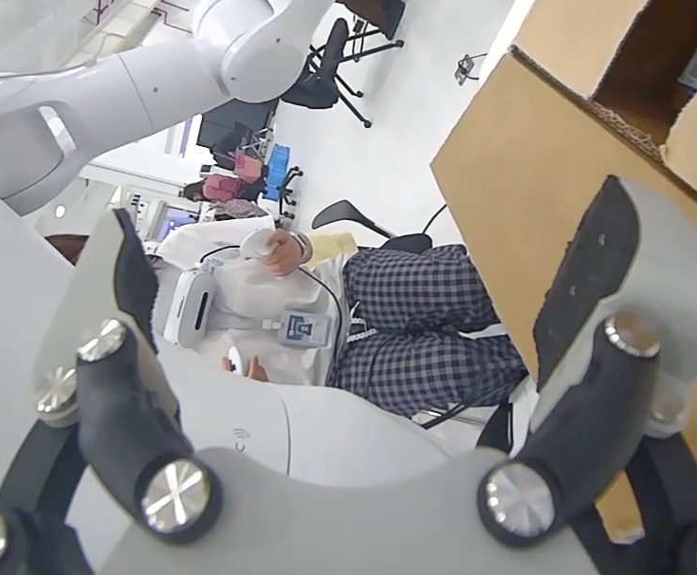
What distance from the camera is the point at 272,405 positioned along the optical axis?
400mm

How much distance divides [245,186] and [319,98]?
1.69m

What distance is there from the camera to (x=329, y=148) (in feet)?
11.95

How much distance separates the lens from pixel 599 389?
71mm

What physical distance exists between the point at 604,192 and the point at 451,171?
0.29 metres

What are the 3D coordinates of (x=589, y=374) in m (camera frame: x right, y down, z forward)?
(0.038, 0.014, 0.074)

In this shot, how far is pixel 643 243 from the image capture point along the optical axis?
7.9cm

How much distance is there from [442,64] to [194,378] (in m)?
2.17

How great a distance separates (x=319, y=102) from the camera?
291.9 cm

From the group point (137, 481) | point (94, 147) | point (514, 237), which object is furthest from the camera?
point (94, 147)

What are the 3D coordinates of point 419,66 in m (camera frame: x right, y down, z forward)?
(0.379, -1.224, 2.353)

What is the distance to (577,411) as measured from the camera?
0.07 meters

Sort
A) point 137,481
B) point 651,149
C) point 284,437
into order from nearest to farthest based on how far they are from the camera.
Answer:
1. point 137,481
2. point 651,149
3. point 284,437

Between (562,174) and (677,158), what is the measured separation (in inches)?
2.94

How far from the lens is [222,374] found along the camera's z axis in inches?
15.88

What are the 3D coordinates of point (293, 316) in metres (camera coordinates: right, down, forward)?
(-0.127, 0.061, 1.021)

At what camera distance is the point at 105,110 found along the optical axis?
0.44 m

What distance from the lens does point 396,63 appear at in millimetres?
2676

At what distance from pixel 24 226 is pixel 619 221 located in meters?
0.38

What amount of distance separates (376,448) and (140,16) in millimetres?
6575

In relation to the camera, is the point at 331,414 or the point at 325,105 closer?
the point at 331,414

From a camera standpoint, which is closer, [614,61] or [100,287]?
[100,287]

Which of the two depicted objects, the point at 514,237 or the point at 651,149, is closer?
the point at 651,149
